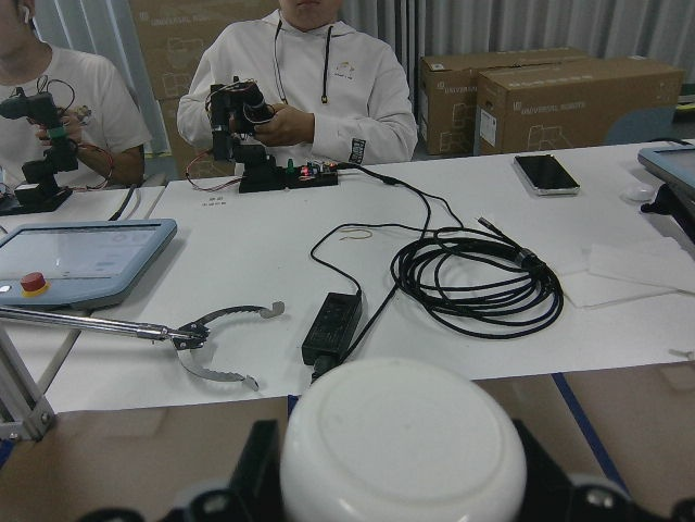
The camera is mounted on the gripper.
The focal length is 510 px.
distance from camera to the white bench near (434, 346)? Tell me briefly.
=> In camera coordinates, the white bench near (434, 346) has a depth of 60.2 cm.
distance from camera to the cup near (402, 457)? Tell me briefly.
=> In camera coordinates, the cup near (402, 457) has a depth of 11.8 cm.
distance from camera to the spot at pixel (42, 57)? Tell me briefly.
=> In camera coordinates, the spot at pixel (42, 57) has a depth of 121.2 cm.
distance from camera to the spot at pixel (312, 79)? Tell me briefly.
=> In camera coordinates, the spot at pixel (312, 79) has a depth of 125.6 cm.
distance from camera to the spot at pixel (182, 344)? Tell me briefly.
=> In camera coordinates, the spot at pixel (182, 344) has a depth of 60.6 cm.
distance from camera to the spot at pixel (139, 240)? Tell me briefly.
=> In camera coordinates, the spot at pixel (139, 240) has a depth of 79.6 cm.
